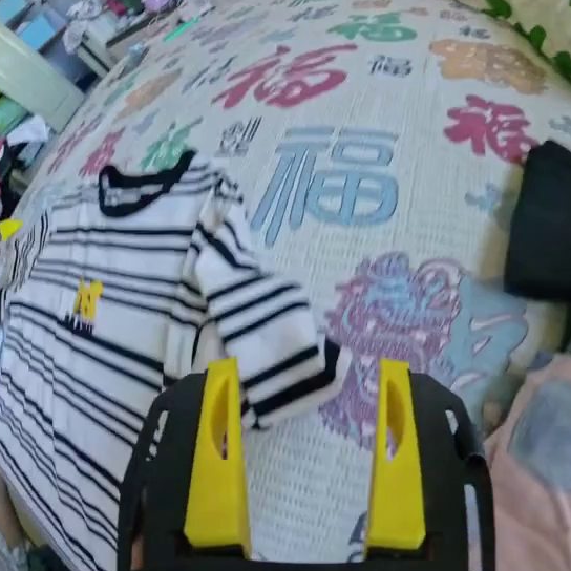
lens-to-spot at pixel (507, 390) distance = 153 mm
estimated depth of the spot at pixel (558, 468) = 87 mm
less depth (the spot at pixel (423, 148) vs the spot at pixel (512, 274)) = The spot at pixel (512, 274)
